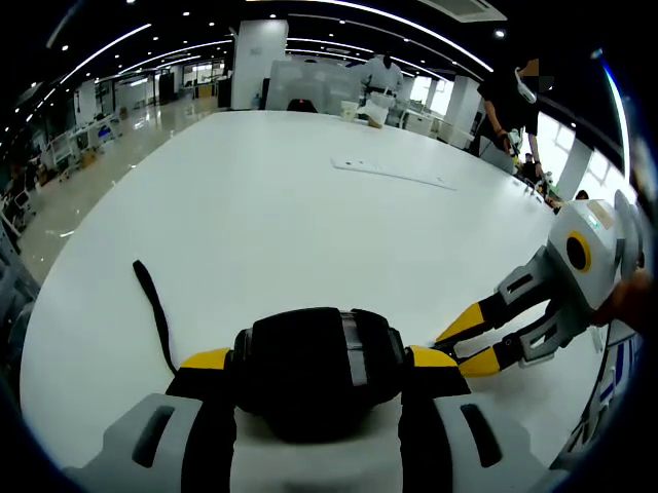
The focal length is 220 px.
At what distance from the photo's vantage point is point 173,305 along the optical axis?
0.513 ft

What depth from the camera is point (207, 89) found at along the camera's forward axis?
12.277 feet

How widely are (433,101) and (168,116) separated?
22.254 ft

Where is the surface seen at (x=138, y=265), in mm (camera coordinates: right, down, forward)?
(-200, 16, 171)

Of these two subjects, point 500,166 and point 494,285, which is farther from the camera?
point 500,166

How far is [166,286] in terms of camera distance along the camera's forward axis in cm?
16.8

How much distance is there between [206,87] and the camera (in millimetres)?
3687

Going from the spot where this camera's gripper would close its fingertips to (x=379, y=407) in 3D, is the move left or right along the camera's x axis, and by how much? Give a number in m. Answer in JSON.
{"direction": "right", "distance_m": 0.038}

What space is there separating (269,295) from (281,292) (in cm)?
1.1

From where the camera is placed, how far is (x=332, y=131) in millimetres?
604

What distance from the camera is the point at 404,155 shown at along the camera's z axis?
1.814 ft

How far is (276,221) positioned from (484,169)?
3.456ft

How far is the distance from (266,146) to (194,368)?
0.47m

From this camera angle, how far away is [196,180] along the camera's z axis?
305 millimetres

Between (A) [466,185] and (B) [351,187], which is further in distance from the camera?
(A) [466,185]

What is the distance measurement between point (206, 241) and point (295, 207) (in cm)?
12.2

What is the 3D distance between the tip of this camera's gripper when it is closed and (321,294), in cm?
8.0

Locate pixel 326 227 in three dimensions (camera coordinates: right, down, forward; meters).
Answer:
(0.003, -0.028, 0.261)

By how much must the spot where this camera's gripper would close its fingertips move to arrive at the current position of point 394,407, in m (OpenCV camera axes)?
(0.050, 0.060, 0.012)

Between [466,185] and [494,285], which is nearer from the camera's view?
[494,285]

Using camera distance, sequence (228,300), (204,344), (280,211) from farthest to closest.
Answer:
(280,211) > (228,300) > (204,344)

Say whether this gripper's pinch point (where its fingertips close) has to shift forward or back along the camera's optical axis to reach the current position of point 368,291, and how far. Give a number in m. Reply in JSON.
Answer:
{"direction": "forward", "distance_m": 0.087}

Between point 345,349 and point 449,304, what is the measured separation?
0.18 m

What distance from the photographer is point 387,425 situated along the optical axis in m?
0.12

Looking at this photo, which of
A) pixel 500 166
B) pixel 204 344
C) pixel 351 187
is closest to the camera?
pixel 204 344

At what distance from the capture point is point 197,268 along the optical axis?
0.19 meters

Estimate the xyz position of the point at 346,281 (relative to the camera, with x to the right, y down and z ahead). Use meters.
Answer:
(0.022, 0.030, 0.207)
